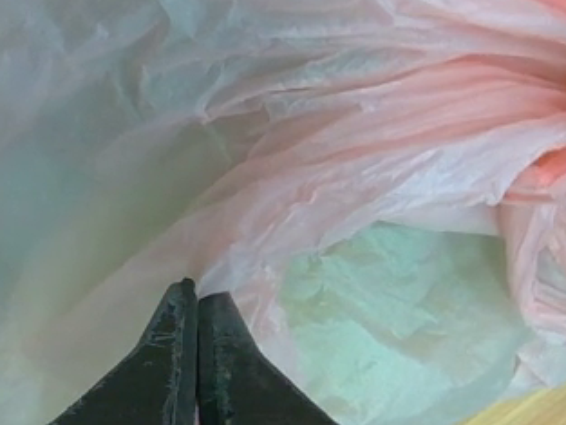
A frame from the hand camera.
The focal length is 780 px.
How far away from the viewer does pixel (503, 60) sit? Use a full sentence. Measured from the camera, pixel (503, 60) is 5.6 in away.
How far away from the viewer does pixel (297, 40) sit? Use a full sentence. Measured from the camera, pixel (297, 40) is 5.3 in away.
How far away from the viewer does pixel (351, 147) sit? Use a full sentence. Measured from the camera, pixel (351, 147) is 5.5 in away.
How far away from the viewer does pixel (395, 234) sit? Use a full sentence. Measured from the camera, pixel (395, 234) is 7.2 in away.
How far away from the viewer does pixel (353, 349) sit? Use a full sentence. Measured from the camera, pixel (353, 349) is 7.2 in away.
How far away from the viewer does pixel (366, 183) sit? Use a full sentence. Measured from the camera, pixel (366, 183) is 5.5 in away.
